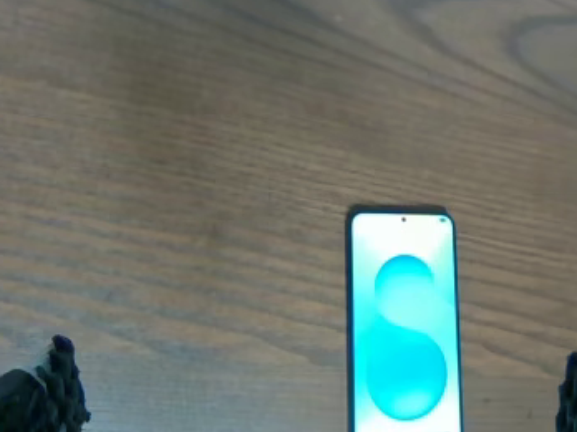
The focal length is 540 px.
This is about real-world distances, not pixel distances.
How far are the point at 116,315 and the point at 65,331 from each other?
0.03 metres

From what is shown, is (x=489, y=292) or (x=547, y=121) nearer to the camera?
(x=489, y=292)

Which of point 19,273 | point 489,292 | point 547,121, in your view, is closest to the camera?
point 19,273

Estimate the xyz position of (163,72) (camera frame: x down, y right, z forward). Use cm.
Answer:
(-8.5, -7.3, 32.2)

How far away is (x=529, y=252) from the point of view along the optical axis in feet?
1.23

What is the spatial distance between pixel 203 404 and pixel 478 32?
31.6 centimetres

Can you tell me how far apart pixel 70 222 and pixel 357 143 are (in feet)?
0.58

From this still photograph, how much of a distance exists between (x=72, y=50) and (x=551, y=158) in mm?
333

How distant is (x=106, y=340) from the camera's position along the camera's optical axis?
297mm

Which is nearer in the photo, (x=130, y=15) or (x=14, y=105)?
(x=14, y=105)

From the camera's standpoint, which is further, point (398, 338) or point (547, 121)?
point (547, 121)

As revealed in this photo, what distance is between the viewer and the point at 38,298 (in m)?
0.29

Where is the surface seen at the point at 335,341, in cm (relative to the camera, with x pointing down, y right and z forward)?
(7.7, 2.9, 33.0)

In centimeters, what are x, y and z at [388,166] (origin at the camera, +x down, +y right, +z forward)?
(-3.3, 6.7, 35.3)

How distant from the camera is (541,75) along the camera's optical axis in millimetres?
398

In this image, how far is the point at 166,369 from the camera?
11.94 inches

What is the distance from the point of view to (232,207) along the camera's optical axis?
0.32 m

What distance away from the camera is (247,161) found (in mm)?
329

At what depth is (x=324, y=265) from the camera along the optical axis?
1.095 feet

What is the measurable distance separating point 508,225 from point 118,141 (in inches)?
10.39

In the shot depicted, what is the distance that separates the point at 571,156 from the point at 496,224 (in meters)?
0.09

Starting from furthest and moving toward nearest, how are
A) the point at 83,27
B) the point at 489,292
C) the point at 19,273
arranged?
the point at 489,292
the point at 83,27
the point at 19,273

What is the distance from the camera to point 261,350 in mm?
318
